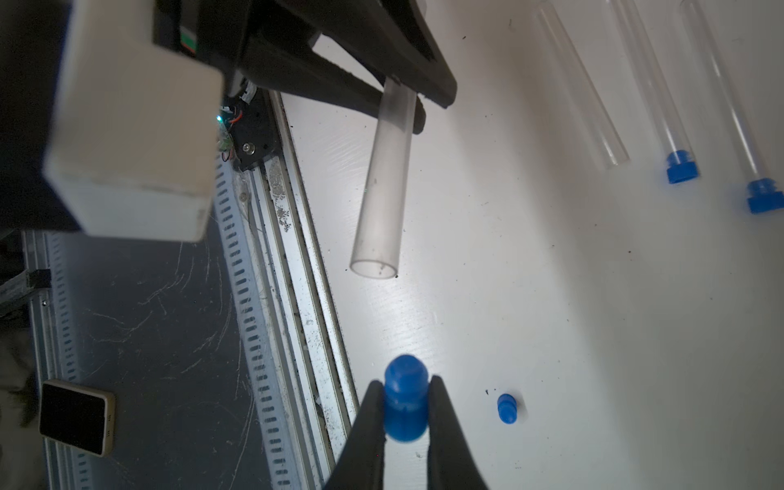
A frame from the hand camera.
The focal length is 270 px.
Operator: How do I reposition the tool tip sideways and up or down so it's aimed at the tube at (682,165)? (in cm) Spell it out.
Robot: Right twenty-one centimetres / up four centimetres
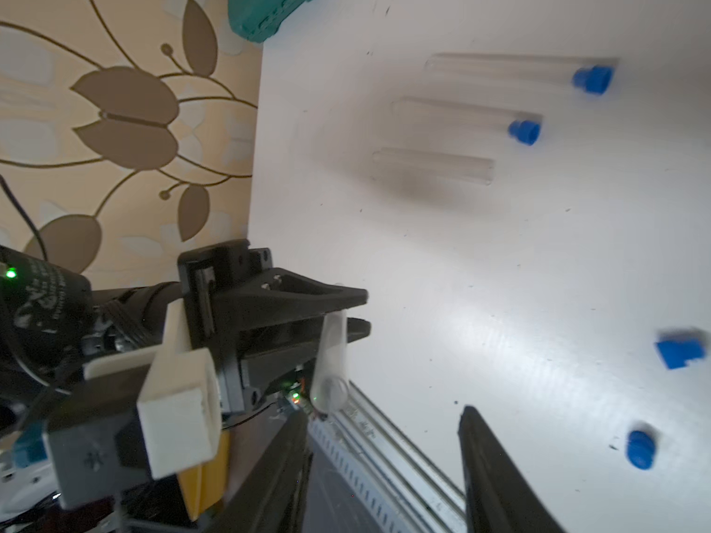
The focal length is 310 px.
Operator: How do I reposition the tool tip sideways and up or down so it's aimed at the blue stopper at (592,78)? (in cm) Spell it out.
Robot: Right fourteen centimetres / up nine centimetres
